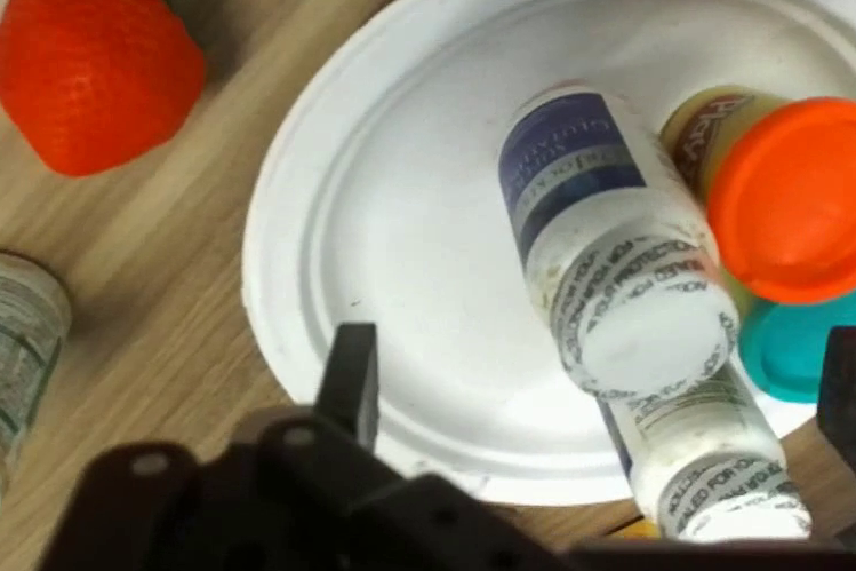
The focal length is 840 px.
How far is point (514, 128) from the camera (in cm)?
23.4
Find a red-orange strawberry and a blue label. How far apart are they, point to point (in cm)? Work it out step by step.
Red-orange strawberry: pixel (98, 57), depth ≈ 18.1 cm
Blue label: pixel (565, 160), depth ≈ 20.7 cm
Gap across the image ≈ 10.6 cm
Depth gap = 20.7 − 18.1 = 2.6 cm
Distance = √(gap across the image² + depth gap²) = √(10.6² + 2.6²) = 10.9 cm
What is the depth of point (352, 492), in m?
0.099
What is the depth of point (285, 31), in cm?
22.2
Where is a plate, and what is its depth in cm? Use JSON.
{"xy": [666, 0], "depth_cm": 21.9}
